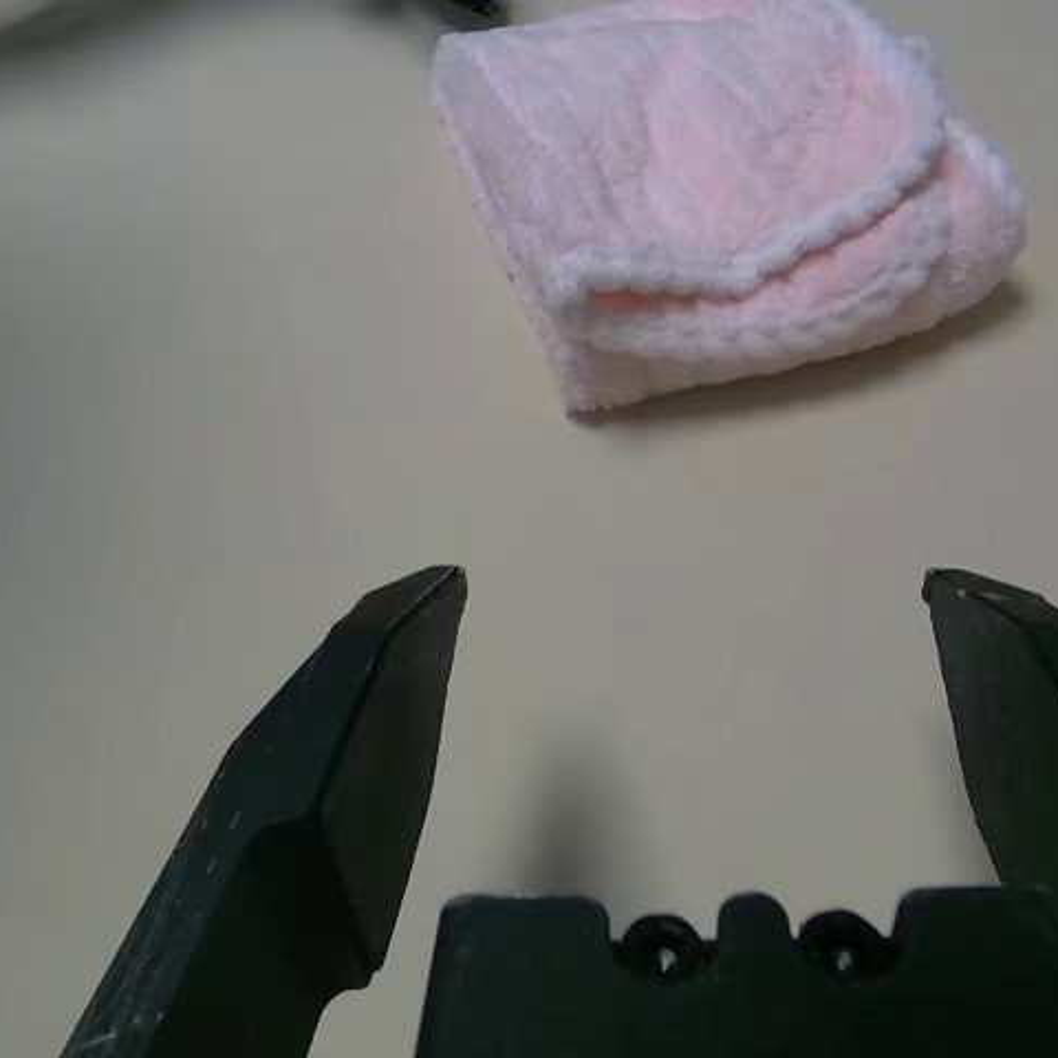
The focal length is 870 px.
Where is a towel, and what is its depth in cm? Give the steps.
Location: (732, 188)
Endpoints: (489, 230), (970, 128)
Apparent size = √((970 - 489)² + (230 - 128)²) = 492 px
Physical size ≈ 12.9 cm
Depth = focal length × physical size / apparent size = 870 × 12.9 / 492 = 22.8 cm
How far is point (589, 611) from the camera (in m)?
0.17
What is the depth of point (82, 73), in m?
0.33
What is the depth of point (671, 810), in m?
0.15
